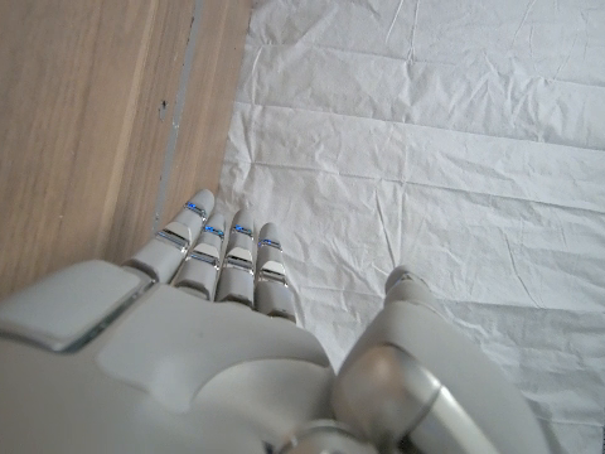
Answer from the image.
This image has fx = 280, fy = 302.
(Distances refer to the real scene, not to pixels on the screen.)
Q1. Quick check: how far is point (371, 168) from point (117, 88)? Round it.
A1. 0.47 m

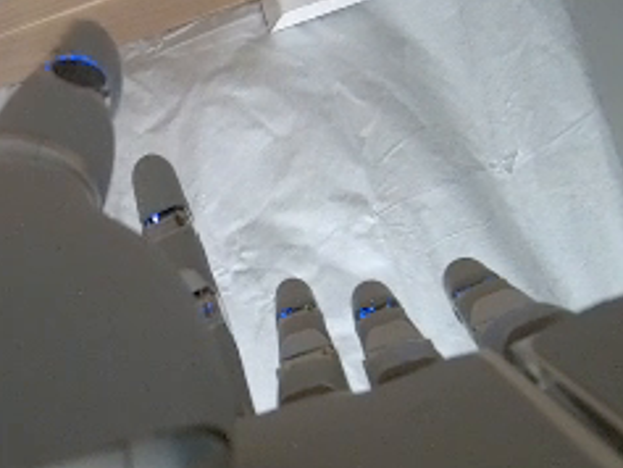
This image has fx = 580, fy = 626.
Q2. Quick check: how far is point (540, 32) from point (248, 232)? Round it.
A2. 0.44 m

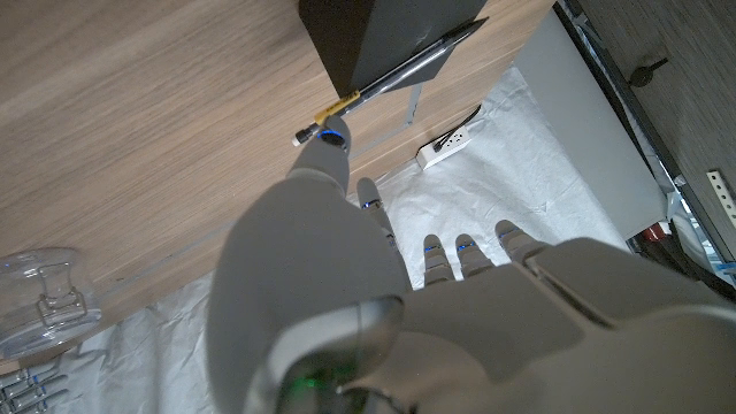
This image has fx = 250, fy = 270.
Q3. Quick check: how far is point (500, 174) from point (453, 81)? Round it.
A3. 0.41 m

